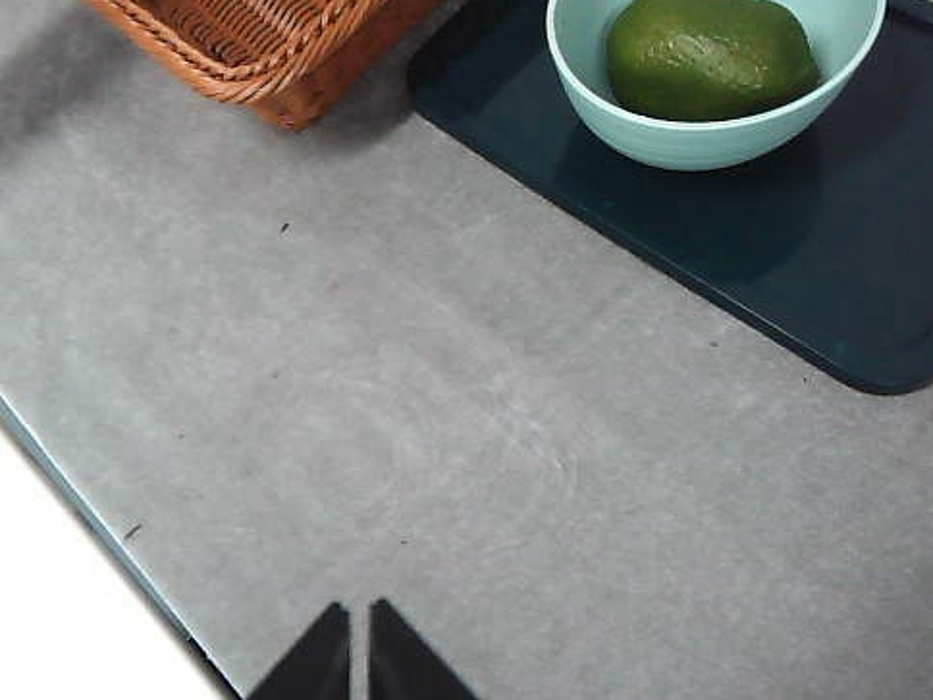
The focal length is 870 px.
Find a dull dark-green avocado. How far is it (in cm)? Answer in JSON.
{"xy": [710, 51], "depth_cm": 32.4}
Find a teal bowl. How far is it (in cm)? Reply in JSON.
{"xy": [716, 137], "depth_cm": 31.2}
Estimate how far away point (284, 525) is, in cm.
35.2
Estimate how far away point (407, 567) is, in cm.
33.4
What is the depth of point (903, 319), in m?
0.32
